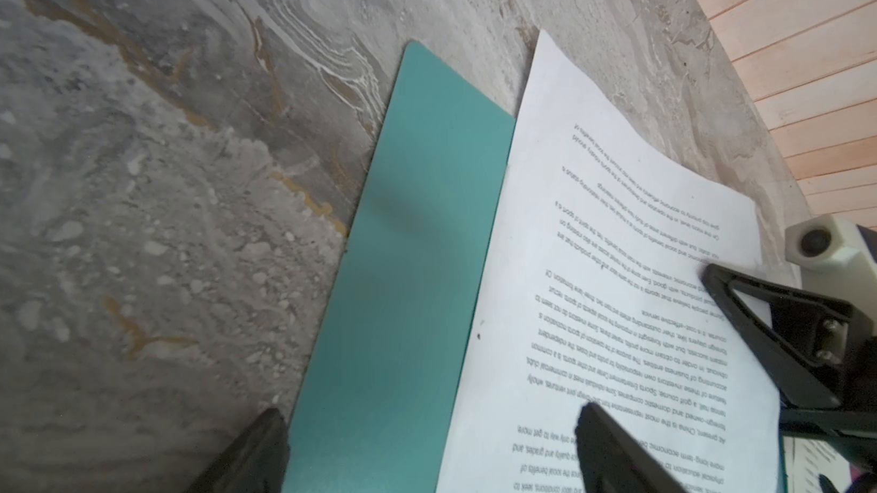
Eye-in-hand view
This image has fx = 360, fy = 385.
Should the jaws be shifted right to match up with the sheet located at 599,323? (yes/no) Yes.
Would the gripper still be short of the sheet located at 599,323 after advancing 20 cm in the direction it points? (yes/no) No.
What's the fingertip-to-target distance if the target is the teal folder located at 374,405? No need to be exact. 3 cm.
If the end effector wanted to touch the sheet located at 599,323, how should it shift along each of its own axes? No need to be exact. 9 cm to the right / 4 cm down / 8 cm forward.
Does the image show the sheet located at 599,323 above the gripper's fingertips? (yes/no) Yes.
